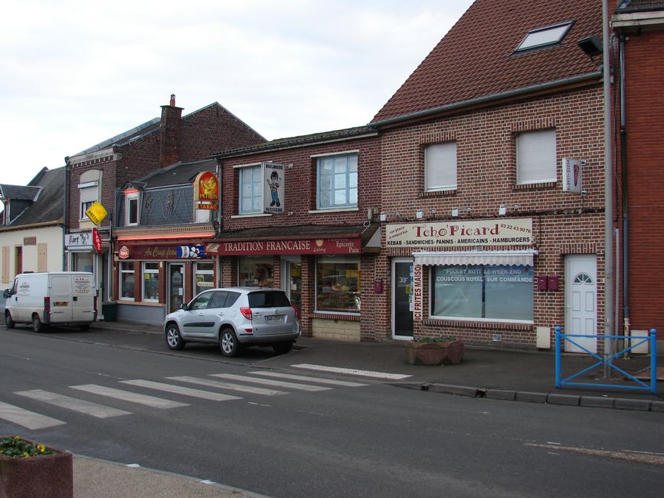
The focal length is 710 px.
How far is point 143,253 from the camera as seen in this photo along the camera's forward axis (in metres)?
27.7

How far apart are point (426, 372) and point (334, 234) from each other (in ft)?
20.4

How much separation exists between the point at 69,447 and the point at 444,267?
38.8ft

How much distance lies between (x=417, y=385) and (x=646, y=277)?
5.44 meters

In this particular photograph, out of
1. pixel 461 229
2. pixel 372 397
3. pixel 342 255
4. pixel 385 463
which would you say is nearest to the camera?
pixel 385 463

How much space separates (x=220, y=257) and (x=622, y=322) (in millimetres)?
13714

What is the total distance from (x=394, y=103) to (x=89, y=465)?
1444 centimetres

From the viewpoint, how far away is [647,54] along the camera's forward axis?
48.5 ft

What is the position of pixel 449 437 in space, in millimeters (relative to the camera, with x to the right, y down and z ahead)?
(1392, 2246, 8554)

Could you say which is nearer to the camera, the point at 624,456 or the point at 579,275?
the point at 624,456

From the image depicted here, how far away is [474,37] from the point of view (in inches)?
784

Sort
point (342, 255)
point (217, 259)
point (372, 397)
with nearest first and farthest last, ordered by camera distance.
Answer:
point (372, 397) < point (342, 255) < point (217, 259)

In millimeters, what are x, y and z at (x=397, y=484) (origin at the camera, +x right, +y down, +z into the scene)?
(602, 2156, 6597)

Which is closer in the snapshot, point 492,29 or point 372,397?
point 372,397

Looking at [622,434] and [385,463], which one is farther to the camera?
[622,434]

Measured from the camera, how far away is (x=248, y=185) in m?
23.9

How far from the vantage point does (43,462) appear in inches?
208

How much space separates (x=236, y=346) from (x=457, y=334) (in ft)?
18.0

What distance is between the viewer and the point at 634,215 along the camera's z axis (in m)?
14.8

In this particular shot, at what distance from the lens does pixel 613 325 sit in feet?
43.7

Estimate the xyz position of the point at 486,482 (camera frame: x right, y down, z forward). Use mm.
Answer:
(1427, 2153, 6646)

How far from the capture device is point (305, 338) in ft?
70.2

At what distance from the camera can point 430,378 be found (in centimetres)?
1353
